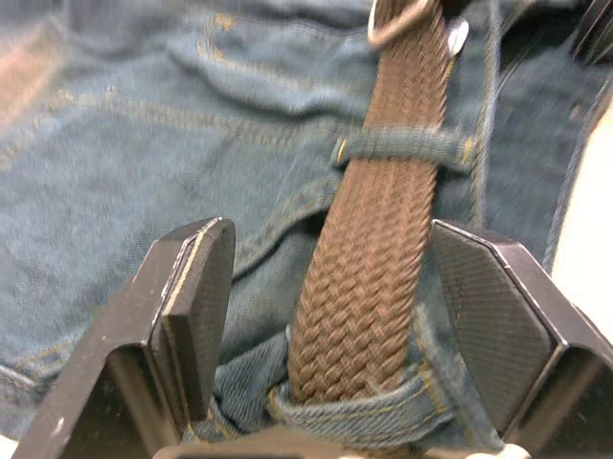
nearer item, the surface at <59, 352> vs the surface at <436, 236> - the surface at <436, 236>
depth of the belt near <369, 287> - 11 centimeters
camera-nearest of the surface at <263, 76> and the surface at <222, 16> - the surface at <263, 76>
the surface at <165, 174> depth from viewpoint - 20 centimeters
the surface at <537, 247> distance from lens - 15 centimeters
